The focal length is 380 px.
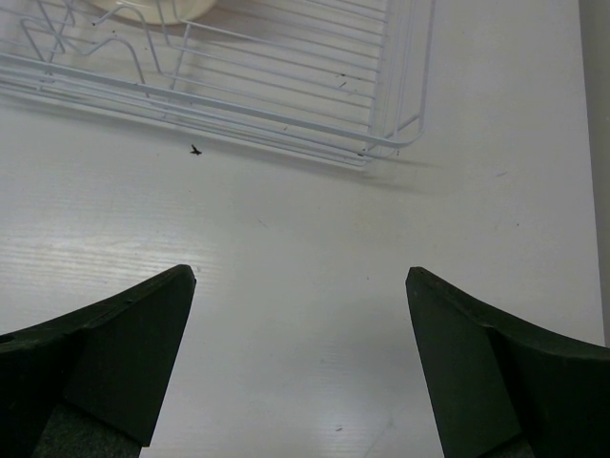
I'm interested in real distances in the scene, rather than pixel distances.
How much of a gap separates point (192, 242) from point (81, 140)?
0.142 m

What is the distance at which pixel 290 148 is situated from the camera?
37.5cm

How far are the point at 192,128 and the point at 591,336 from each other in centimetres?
46.4

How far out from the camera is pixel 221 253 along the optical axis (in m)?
0.349

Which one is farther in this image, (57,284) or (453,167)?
(453,167)

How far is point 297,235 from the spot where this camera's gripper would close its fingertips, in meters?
0.214

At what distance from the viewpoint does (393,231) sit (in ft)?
1.238

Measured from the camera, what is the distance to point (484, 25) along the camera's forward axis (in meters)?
0.437

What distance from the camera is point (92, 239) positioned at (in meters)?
0.335

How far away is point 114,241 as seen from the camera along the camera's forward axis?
0.337 meters

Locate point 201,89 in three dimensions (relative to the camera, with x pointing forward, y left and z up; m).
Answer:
(0.373, 0.112, 0.137)

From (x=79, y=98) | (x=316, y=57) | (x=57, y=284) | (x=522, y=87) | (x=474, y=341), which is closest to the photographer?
(x=474, y=341)

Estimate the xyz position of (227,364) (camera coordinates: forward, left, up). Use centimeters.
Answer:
(33.4, 7.7, -12.4)

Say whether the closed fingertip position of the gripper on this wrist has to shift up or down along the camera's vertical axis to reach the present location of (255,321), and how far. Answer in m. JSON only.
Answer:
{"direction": "down", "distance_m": 0.068}

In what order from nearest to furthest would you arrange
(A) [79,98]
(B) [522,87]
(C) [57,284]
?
1. (C) [57,284]
2. (A) [79,98]
3. (B) [522,87]

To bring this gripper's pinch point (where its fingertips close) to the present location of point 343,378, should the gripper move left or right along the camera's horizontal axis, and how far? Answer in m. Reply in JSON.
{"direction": "right", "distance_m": 0.034}

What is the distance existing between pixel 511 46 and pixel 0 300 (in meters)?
0.585

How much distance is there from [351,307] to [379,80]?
0.242 meters

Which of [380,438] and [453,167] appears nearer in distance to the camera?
[380,438]

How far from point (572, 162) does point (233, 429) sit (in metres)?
0.454

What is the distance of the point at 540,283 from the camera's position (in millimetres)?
392

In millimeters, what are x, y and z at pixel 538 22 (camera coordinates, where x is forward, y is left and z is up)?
(449, -273, 247)

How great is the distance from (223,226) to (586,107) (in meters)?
0.446

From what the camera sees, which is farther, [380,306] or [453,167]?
[453,167]

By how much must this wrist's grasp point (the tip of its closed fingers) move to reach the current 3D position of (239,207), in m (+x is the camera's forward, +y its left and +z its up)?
(0.210, 0.065, 0.037)

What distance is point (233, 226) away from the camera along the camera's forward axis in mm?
355

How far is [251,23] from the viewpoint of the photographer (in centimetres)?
39.1
